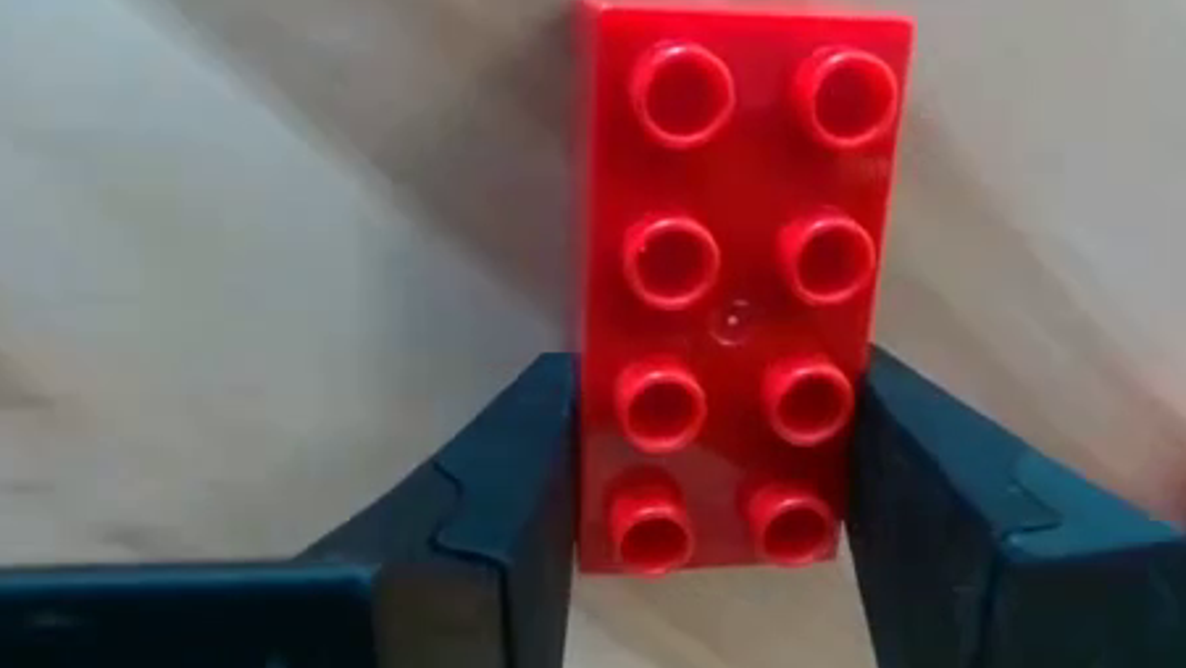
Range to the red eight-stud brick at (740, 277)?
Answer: ~0.084 m.
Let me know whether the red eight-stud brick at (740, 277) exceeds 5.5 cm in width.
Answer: No.
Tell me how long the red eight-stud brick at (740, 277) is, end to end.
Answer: ~0.059 m.
